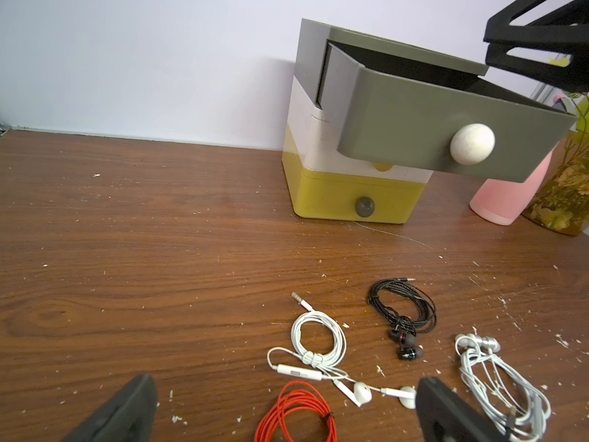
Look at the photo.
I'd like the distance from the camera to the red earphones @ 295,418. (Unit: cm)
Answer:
About 18 centimetres from the camera.
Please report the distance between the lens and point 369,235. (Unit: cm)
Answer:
38 centimetres or so.
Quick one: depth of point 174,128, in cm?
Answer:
Around 53 centimetres.
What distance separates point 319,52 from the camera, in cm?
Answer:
It's 30 centimetres away.
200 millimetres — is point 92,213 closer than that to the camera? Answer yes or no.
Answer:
no
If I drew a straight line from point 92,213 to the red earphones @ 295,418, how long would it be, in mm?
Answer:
About 323 millimetres, straight-line.
